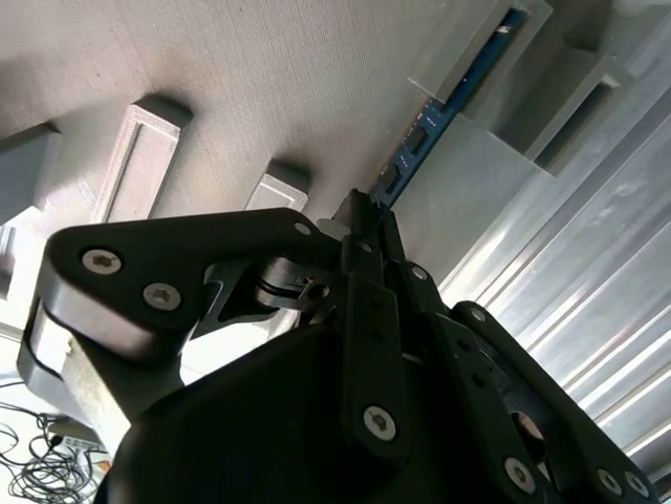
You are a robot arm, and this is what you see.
What distance separates the surface at (503, 407) from the camera? Answer in cm. Roughly is fine.
8 cm
Give an estimate of the distance between the surface at (352, 84) and the surface at (503, 407). Answer in cm. Roughly is fine.
11 cm
Which has the larger distance to the camera, the surface at (396, 129) or the surface at (35, 352)?
the surface at (396, 129)
Distance to the surface at (663, 138) exceeds distance to the surface at (50, 327) by how much? Answer in cm. Roughly is fine.
9 cm
If you measured straight from the surface at (663, 138) to the surface at (396, 129) with a ruler, what would you get? Answer in cm. Roughly is fine.
11 cm
